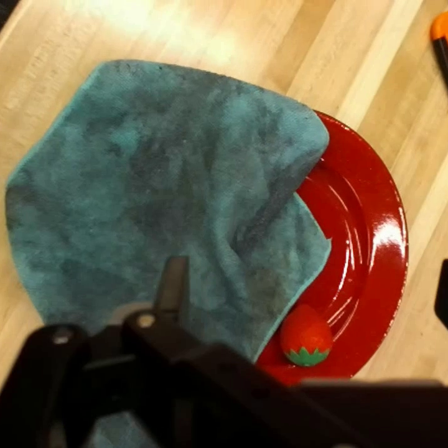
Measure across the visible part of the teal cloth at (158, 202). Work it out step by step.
Physical span ≈ 25.2 cm
Edges: (10, 177), (321, 230)
Span in the image = √((321 − 10)² + (230 − 177)²) = 315 px
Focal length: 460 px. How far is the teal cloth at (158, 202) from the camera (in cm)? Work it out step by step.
Distance from the camera = focal length × physical span / span in the image = 460 × 25.2 / 315 = 36.8 cm
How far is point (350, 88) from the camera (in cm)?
42.0
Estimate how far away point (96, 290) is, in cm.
30.6
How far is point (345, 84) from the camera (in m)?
0.418
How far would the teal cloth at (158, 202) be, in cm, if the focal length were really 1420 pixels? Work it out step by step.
Distance from the camera = focal length × physical span / span in the image = 1420 × 25.2 / 315 = 113.6 cm
